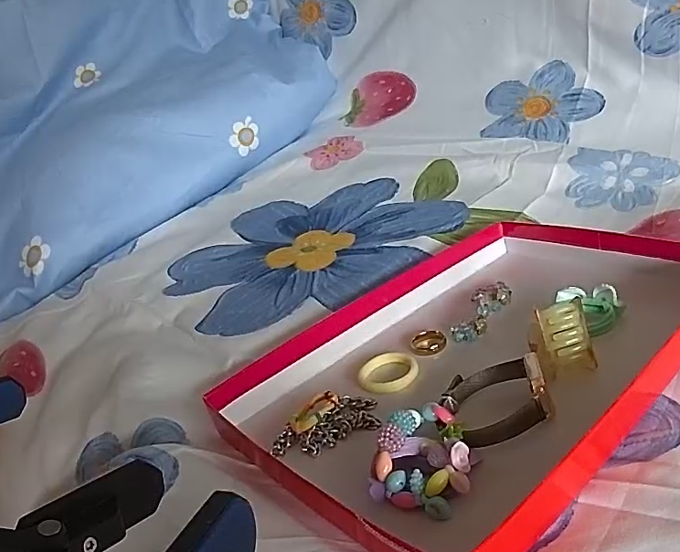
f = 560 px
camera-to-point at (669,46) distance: 49.1 centimetres.
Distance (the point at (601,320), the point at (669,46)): 38.8 centimetres.
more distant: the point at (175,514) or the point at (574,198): The point at (574,198).
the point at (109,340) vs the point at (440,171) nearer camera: The point at (109,340).
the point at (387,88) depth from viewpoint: 74.5 centimetres.
